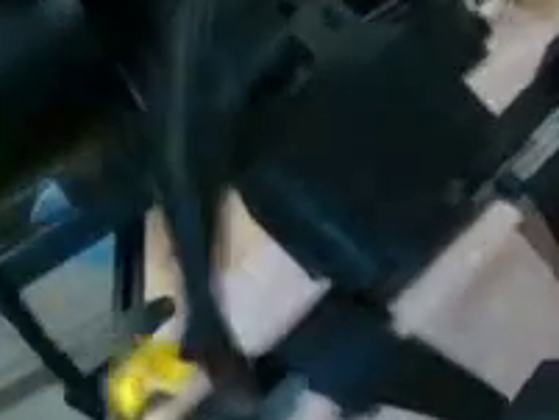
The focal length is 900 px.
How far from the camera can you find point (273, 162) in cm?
20.1

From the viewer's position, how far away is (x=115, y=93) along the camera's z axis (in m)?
0.23

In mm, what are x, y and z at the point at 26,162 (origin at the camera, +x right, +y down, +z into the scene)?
(-54, -10, 223)

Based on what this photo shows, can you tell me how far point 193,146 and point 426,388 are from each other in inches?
3.31

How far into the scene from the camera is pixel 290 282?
39.3cm

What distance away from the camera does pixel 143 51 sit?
0.23m

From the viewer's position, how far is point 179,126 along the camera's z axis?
20.4 cm

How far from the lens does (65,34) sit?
223 mm

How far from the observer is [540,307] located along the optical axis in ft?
0.97

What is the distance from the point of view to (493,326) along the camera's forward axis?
12.00 inches

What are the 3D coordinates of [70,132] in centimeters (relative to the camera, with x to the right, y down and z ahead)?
(-4.6, -1.8, 22.9)

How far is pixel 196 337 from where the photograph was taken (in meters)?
0.22

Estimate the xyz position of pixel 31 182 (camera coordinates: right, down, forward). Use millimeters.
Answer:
(-54, -6, 228)
